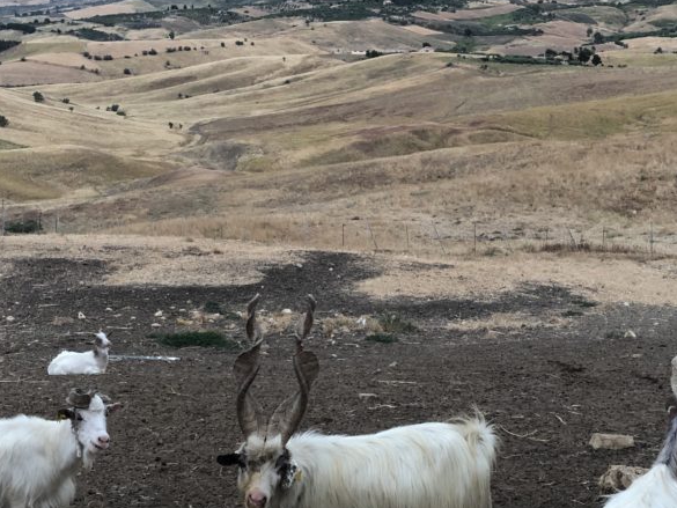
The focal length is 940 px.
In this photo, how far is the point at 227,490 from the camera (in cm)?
926

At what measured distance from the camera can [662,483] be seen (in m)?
6.14

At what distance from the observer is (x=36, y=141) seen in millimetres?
68558

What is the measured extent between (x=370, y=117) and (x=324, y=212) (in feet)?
115

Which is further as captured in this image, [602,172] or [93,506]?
[602,172]

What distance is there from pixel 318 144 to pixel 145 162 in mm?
11272

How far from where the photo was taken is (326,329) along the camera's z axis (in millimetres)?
18562

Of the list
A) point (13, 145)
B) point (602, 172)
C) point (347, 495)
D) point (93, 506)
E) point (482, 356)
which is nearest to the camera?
point (347, 495)

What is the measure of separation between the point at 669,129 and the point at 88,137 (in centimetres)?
4354

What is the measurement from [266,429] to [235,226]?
29.3 meters

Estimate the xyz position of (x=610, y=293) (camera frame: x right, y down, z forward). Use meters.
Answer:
(6.73, 0.97, 23.15)

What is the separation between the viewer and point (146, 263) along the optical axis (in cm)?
2393

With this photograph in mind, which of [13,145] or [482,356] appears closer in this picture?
[482,356]

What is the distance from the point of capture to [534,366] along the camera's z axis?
14.4 meters

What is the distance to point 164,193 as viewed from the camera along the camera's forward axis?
4605 cm

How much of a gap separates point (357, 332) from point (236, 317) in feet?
8.68

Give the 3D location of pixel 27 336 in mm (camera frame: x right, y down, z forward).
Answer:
(-5575, 1475, 17076)

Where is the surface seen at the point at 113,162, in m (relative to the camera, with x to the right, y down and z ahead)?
(-14.00, -5.70, 59.43)

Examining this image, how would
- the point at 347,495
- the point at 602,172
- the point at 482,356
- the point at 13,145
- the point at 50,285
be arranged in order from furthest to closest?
the point at 13,145 → the point at 602,172 → the point at 50,285 → the point at 482,356 → the point at 347,495

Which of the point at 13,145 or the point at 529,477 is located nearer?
the point at 529,477

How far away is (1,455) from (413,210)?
3460 centimetres

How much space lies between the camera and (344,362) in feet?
50.4

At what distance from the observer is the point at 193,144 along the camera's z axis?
72.8 meters
